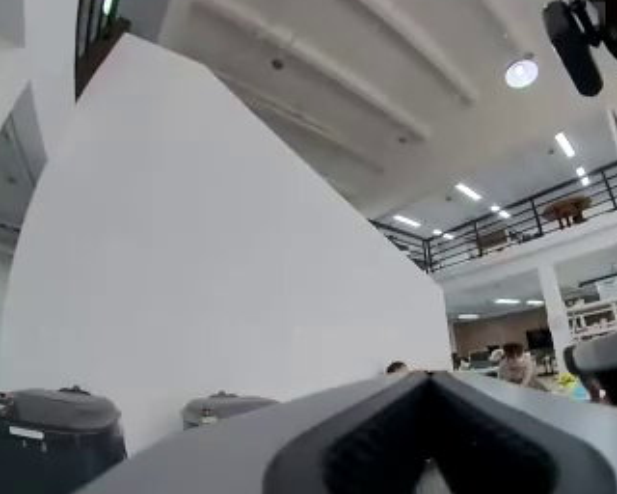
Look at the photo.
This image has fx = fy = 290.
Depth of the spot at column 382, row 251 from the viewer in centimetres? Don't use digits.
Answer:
Three hundred seven centimetres.
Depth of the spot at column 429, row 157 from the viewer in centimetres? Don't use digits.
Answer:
Six hundred forty-seven centimetres.
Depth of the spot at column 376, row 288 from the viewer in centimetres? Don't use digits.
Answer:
Two hundred eighty-six centimetres.
